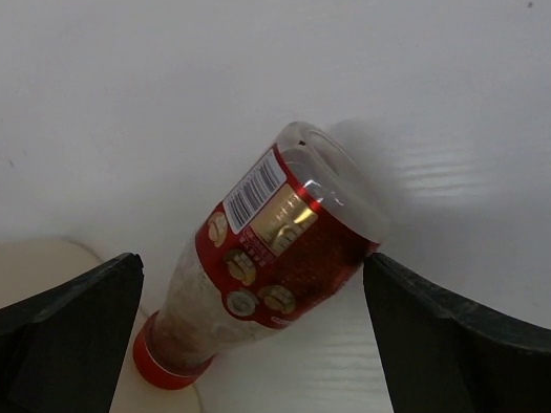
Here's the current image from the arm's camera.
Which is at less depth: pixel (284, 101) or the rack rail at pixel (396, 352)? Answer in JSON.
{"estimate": null}
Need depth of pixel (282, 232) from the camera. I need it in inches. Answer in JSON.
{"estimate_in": 5.5}
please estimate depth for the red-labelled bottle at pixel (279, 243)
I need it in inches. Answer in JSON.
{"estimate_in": 5.6}
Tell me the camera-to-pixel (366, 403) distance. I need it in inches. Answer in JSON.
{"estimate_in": 7.5}
